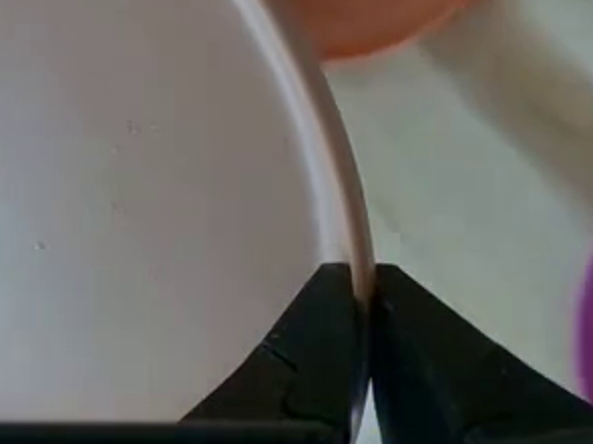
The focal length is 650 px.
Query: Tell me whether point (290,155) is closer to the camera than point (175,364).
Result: Yes
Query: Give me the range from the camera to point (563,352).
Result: Approx. 0.294 m
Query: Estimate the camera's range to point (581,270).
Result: Approx. 0.281 m
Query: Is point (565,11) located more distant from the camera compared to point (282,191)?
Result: Yes
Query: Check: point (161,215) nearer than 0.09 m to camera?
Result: No
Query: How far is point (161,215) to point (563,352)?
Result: Approx. 0.228 m
